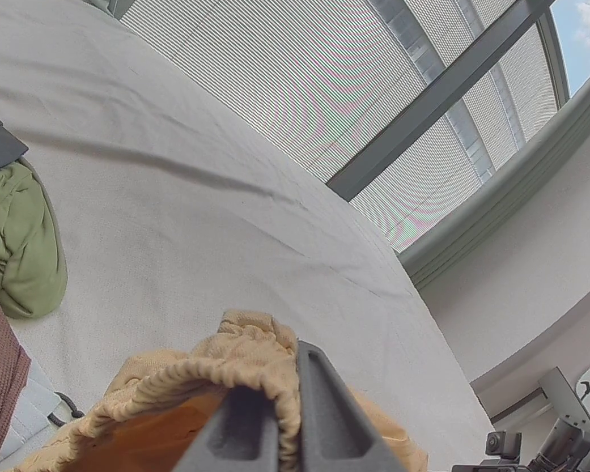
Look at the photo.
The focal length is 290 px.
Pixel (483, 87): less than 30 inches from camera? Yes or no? No.
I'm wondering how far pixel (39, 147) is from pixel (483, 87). roughly 70.8 inches
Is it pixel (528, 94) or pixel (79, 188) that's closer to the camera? Pixel (79, 188).
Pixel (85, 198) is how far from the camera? Its depth is about 11.8 inches.
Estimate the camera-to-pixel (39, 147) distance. 10.6 inches or so.
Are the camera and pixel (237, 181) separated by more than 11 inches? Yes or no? Yes.
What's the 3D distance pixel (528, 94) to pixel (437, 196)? About 34.4 inches apart.
